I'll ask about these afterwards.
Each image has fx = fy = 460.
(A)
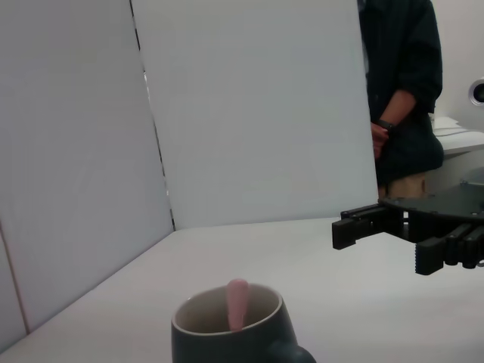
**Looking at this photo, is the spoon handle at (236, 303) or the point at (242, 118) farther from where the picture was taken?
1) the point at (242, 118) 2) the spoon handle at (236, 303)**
1

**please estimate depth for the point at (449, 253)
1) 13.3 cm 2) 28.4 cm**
2

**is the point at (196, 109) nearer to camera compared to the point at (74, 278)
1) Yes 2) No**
2

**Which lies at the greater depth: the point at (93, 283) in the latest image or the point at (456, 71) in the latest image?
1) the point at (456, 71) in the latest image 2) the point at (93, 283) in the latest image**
1

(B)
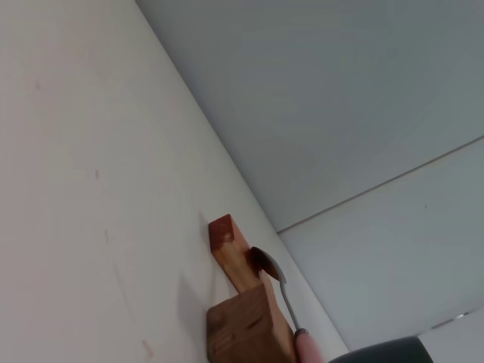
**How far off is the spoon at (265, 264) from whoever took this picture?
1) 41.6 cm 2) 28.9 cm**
2

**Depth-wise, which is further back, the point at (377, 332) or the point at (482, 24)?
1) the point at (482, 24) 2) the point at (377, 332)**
2

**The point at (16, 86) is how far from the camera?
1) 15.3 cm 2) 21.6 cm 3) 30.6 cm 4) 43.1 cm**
1

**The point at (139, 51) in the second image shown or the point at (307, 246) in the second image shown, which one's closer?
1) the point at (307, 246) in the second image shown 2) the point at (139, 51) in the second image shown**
2

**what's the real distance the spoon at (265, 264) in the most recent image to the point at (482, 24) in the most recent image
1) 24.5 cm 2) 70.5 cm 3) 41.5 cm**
3

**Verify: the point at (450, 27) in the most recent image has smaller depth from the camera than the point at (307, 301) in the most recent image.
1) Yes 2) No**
1

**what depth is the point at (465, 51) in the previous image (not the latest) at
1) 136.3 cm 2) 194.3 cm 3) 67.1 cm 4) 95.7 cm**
2

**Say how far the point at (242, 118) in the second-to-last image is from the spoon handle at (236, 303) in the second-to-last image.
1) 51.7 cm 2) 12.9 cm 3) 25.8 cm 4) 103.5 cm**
1

